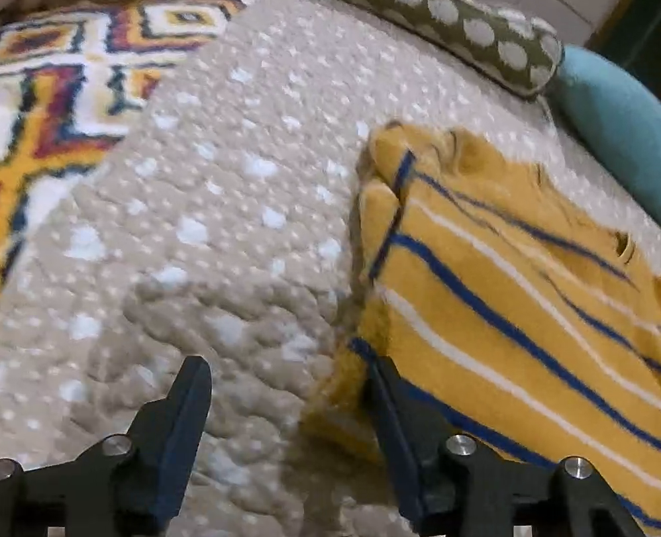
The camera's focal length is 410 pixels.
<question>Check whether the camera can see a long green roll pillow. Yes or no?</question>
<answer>yes</answer>
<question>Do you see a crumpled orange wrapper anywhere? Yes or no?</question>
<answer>no</answer>
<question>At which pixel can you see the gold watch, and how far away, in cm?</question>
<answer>can't see any gold watch</answer>
